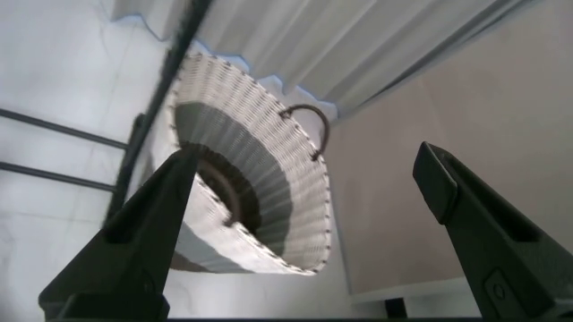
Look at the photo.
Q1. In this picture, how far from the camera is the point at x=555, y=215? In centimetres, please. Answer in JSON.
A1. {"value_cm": 72.4}

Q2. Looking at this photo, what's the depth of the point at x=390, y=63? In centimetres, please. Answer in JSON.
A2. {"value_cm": 134.1}

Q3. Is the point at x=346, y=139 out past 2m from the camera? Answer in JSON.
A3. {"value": false}

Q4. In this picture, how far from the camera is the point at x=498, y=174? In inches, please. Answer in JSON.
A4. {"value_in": 33.1}

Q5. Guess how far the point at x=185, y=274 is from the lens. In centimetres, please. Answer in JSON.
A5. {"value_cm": 82.5}

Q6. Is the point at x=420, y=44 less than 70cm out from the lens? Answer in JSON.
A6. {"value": false}

